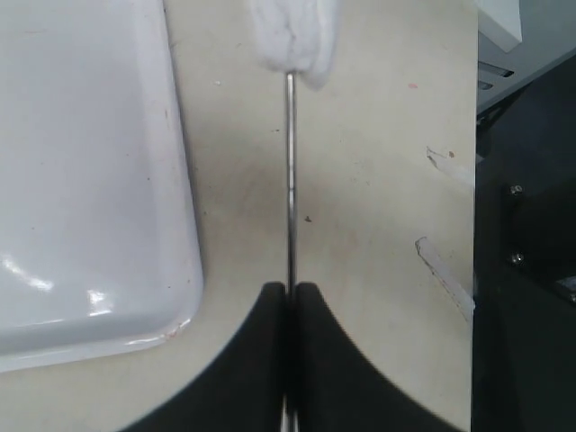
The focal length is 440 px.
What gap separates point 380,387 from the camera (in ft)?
0.232

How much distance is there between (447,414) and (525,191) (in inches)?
7.93

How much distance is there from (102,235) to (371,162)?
0.705 feet

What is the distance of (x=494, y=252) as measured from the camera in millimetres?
354

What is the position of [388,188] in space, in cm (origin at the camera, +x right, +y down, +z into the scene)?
(8.2, -0.6, 35.6)

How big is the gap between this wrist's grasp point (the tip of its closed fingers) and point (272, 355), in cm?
4.0

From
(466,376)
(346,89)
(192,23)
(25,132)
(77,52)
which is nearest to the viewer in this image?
(25,132)

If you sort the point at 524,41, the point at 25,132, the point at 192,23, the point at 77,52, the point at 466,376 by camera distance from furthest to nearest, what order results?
the point at 524,41, the point at 192,23, the point at 466,376, the point at 77,52, the point at 25,132

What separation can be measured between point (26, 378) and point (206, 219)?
11.6cm

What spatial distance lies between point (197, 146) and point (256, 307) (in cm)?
19.9

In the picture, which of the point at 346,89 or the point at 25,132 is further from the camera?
the point at 346,89

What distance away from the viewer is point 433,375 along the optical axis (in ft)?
0.962

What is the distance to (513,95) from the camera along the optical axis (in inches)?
59.14

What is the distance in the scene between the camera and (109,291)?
8.62 inches

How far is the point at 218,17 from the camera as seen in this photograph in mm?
351

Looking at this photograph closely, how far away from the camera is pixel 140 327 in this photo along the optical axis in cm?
21.5

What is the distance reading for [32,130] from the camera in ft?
0.777

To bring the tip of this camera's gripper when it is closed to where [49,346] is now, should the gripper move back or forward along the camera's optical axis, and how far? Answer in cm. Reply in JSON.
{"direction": "forward", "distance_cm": 7.3}

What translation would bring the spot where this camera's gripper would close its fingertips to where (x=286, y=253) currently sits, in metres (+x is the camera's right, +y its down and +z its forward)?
(-0.002, 0.005, 0.160)

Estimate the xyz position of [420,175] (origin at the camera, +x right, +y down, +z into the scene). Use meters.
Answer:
(0.116, -0.017, 0.384)

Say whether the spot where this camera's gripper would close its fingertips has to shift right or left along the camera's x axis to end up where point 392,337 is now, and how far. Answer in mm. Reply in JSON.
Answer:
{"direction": "right", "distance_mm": 68}

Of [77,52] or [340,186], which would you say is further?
[340,186]

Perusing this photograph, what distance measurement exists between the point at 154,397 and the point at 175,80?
19.6cm

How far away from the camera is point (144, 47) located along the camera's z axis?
29.8 cm

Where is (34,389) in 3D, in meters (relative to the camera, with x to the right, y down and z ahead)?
(-0.106, 0.081, 0.188)

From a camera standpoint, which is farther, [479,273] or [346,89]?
[346,89]

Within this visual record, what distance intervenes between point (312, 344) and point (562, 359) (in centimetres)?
34.5
